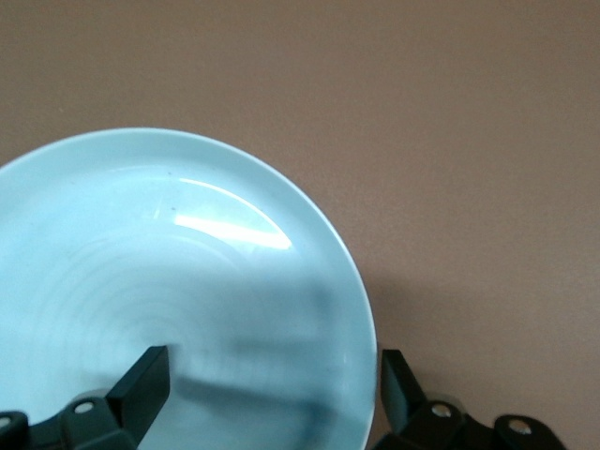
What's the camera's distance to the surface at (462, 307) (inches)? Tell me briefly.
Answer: Its depth is about 6.4 inches.
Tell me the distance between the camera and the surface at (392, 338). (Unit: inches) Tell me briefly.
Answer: 6.3 inches.
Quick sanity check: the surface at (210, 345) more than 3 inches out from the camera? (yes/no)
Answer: Yes.
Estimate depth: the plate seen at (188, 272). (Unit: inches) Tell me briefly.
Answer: Close to 6.2 inches.
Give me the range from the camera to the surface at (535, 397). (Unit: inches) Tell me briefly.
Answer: 6.4 inches from the camera.
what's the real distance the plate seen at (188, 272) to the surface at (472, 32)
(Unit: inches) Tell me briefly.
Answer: approx 6.9 inches
